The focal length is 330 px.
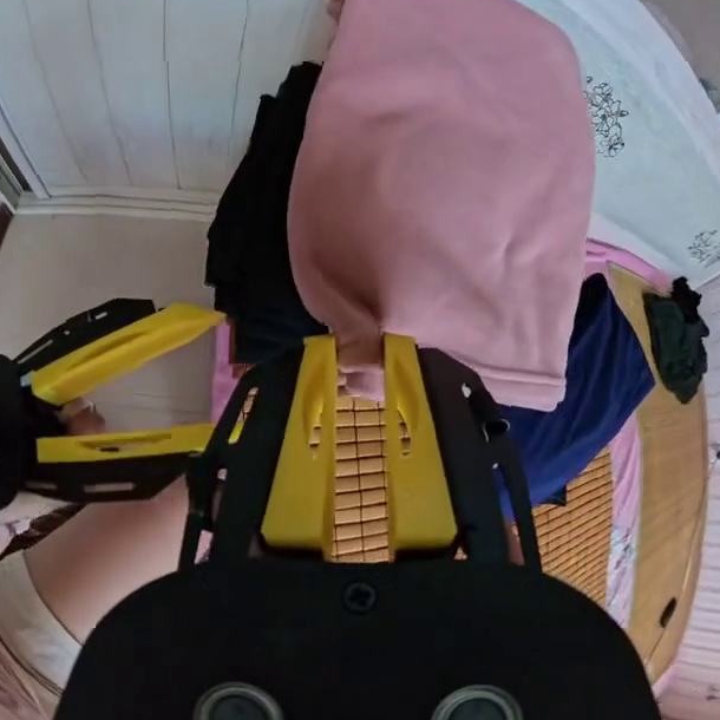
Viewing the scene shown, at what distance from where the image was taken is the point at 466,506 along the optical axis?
0.214 feet

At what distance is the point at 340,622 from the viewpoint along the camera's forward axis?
4.3 cm

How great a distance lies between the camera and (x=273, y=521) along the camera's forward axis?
6.4 cm

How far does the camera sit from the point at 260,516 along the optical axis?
0.209ft

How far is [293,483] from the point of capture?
2.78 inches

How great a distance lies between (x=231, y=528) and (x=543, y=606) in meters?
0.061

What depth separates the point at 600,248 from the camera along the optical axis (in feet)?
2.735

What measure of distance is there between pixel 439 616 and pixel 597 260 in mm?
1122

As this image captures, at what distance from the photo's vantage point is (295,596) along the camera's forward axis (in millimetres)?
47

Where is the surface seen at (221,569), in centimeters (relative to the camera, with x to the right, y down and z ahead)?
(-2.4, 3.7, 5.0)

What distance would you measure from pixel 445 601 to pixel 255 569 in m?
0.032

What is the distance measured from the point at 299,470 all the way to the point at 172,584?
0.119 ft

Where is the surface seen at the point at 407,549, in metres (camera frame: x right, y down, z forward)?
(0.009, 0.038, 0.061)

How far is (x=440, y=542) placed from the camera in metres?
0.061

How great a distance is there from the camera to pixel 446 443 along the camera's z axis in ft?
0.256

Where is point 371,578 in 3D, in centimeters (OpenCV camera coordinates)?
(0.2, 3.7, 4.9)
